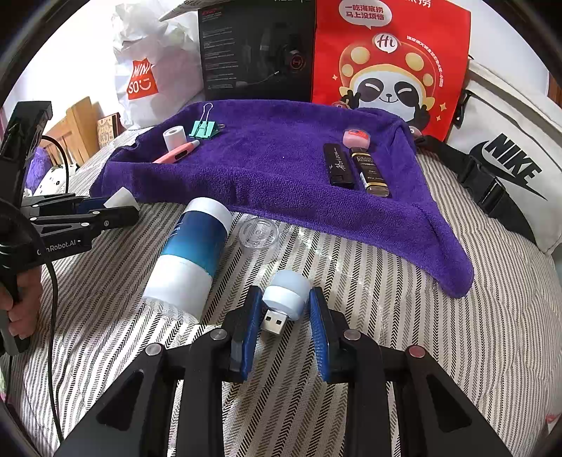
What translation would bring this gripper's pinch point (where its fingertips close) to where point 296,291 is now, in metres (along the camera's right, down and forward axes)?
(0.004, -0.009, -0.020)

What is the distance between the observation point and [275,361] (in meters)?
0.102

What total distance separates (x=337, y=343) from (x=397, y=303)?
0.232 feet

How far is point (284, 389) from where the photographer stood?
91 mm

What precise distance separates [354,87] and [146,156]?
30.1cm

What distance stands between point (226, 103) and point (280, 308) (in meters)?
0.328

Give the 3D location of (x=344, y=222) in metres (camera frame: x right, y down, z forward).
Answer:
(0.040, -0.011, 0.144)

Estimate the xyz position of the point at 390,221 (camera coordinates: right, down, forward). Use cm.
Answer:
(6.8, -1.1, 13.0)

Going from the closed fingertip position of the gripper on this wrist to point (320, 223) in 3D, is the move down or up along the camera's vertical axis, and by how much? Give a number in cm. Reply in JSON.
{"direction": "up", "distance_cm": 4.7}

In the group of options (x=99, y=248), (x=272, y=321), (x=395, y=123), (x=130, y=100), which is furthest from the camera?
(x=130, y=100)

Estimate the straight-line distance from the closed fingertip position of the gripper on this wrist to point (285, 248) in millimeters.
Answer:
36

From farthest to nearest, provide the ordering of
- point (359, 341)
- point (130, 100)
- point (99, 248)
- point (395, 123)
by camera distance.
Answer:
point (130, 100) → point (395, 123) → point (99, 248) → point (359, 341)

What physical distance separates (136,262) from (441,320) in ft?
0.750

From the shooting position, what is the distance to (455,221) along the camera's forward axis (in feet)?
0.563

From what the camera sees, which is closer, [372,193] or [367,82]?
[372,193]

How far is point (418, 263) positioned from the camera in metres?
0.134

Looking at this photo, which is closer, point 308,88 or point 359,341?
point 359,341

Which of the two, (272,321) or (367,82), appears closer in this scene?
(272,321)

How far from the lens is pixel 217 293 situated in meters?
0.128

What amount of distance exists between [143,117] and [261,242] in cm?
41.2

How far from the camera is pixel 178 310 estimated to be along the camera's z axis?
9.4 centimetres

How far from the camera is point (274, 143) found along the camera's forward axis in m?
0.244

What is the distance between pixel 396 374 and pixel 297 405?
2.16 inches

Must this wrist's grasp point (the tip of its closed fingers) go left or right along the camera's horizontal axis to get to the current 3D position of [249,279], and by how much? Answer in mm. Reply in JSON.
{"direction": "left", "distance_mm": 24}

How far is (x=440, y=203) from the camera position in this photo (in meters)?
0.189

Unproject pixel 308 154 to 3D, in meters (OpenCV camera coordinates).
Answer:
(0.026, -0.093, 0.225)

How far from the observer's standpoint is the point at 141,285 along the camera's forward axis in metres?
0.128
